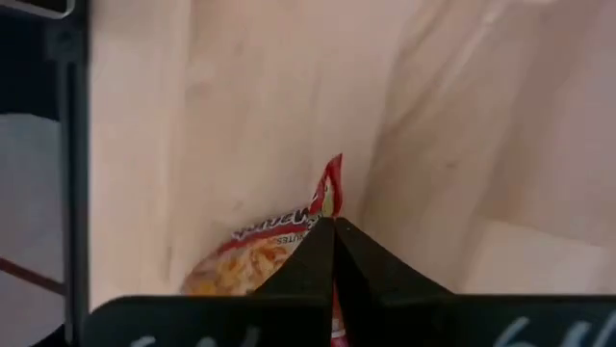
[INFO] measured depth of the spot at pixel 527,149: 11.3 centimetres
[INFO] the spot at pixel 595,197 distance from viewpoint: 11.1 centimetres
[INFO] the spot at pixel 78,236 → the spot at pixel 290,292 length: 18.1 centimetres
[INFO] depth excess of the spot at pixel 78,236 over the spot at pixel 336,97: 5.5 centimetres
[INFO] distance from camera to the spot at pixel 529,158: 11.4 centimetres
